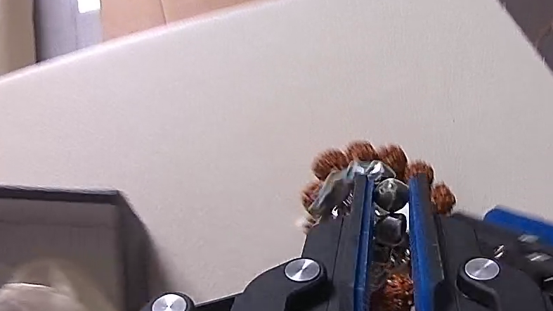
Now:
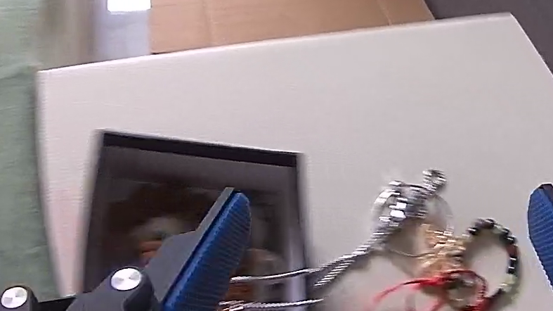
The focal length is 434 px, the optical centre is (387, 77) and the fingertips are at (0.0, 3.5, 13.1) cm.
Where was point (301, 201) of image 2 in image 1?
[134, 237]
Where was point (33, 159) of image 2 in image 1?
out of view
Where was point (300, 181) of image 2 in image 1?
[127, 216]
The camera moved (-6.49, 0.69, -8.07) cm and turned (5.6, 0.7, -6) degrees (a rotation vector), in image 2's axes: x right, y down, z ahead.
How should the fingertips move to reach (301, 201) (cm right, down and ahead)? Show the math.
Match in image 1: (134, 237)
Lens distortion: too large to triangulate
Estimated depth ~ 19.7 cm
Right of the camera ~ -4.1 cm
Down from the camera ~ 5.9 cm
Offset = (right, down, depth) - fingertips = (-4.1, 5.9, 19.7) - (0.0, 3.5, 13.1) = (-4.1, 2.4, 6.6) cm
Between the fingers? no
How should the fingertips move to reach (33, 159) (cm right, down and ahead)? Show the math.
Match in image 1: out of view, so can't triangulate
Estimated depth ~ 19.8 cm
Right of the camera ~ -22.0 cm
Down from the camera ~ 5.1 cm
Offset = (right, down, depth) - fingertips = (-22.0, 5.1, 19.8) - (0.0, 3.5, 13.1) = (-22.0, 1.6, 6.7) cm
Between the fingers? no
